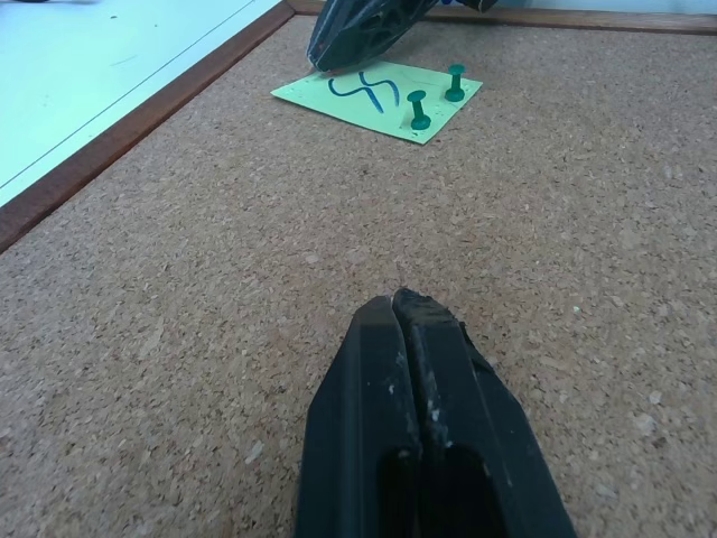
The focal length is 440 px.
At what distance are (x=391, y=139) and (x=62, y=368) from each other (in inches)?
4.81

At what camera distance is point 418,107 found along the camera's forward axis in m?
0.161

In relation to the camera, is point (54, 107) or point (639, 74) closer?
point (639, 74)

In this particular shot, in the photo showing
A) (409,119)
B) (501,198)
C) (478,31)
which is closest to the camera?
(501,198)

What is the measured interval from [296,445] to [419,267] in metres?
0.054

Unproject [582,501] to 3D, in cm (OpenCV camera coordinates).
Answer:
(4.0, 4.1, 7.7)

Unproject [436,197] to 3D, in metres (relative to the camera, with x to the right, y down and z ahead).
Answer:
(0.024, -0.022, 0.134)

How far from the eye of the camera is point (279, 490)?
0.276 ft

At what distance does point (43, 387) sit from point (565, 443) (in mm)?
117

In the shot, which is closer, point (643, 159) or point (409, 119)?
point (643, 159)

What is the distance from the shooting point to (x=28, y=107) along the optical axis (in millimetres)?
235

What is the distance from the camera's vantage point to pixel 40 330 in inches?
4.52

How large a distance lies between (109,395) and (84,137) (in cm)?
16.1

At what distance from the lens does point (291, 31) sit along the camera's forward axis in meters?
0.237

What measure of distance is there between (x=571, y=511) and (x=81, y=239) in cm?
14.9

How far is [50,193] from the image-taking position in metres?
0.153

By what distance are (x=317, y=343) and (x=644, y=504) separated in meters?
0.071

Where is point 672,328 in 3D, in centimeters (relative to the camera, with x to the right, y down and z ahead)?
(7.2, 1.3, 9.8)

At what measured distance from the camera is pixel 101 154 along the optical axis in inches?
6.59

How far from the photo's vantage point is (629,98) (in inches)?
6.34

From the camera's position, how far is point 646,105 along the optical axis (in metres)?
0.157

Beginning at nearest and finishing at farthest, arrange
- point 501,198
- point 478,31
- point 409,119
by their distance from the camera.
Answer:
point 501,198
point 409,119
point 478,31

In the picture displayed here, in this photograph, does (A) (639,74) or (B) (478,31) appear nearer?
(A) (639,74)
